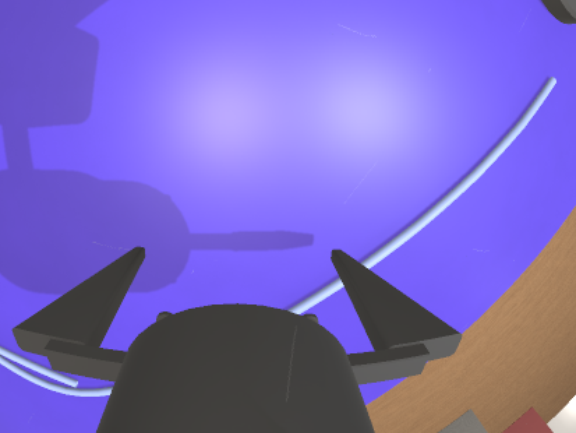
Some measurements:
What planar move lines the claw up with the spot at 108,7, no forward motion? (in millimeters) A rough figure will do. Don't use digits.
Left: sixty-one millimetres / up: one hundred seventeen millimetres.
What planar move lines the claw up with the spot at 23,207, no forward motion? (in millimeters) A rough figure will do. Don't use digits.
Left: one hundred seventeen millimetres / up: nineteen millimetres.
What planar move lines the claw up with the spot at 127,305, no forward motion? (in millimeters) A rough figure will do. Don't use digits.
Left: sixty-three millimetres / down: forty millimetres.
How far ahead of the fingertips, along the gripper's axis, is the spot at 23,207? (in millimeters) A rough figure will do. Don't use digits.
Seven millimetres.
